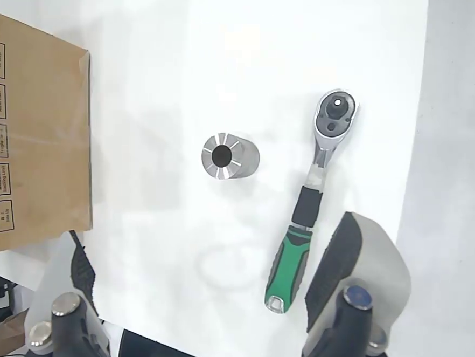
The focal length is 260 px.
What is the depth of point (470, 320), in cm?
63.8
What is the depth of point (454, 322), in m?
0.66
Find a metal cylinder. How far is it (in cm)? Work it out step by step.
Pixel: (228, 156)
Edges: (230, 134), (230, 178)
Size in the image = 178 − 134 = 44 px
True size ≈ 3.6 cm
Depth = focal length × true size ÷ size in the image = 260 × 3.6 ÷ 44 = 21.3 cm
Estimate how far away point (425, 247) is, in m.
0.67
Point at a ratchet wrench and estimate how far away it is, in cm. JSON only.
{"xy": [336, 110], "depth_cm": 20.2}
